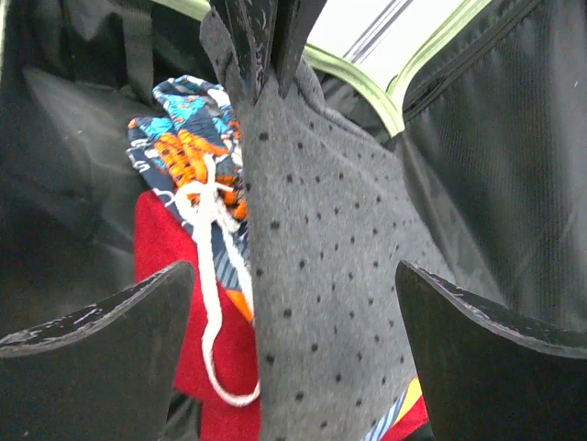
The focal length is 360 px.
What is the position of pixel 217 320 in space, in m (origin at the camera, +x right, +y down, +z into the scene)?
(-0.048, 0.058, 0.216)

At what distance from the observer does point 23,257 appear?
20.7cm

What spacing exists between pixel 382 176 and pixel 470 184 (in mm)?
181

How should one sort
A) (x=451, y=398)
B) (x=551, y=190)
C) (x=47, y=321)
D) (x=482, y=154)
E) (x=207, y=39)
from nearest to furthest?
(x=451, y=398), (x=207, y=39), (x=47, y=321), (x=551, y=190), (x=482, y=154)

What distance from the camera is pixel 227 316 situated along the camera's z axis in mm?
218

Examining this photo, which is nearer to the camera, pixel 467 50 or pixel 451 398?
pixel 451 398

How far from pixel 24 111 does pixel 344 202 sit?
0.762ft

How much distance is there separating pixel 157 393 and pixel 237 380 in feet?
0.36

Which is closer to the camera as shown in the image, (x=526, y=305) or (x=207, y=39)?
(x=207, y=39)

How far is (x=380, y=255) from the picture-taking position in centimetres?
23.6

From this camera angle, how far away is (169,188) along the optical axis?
24.5cm

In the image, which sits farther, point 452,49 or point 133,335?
point 452,49

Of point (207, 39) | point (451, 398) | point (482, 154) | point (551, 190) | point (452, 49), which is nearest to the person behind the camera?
point (451, 398)

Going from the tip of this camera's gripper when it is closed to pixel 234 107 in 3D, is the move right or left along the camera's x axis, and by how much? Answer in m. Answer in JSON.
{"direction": "left", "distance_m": 0.029}

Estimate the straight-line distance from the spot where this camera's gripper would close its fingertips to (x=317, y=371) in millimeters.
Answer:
54

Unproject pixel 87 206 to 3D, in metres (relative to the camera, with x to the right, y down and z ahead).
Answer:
(-0.160, -0.014, 0.272)

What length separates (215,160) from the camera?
0.24 meters

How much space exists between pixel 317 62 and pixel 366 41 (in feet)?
0.37

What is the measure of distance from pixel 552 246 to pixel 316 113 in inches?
10.67

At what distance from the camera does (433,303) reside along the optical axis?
107mm

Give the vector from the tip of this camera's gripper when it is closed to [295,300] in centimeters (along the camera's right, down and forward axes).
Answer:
(0.1, 1.5, 1.4)

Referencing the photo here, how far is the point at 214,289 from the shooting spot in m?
0.22

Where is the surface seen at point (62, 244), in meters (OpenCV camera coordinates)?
(-0.157, 0.014, 0.239)

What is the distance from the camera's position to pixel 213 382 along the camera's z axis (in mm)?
211

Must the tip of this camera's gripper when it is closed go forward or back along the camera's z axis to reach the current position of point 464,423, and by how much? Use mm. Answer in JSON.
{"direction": "back", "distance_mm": 61}

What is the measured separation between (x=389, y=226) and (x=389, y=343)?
0.262ft

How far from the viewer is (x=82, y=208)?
26.6 cm
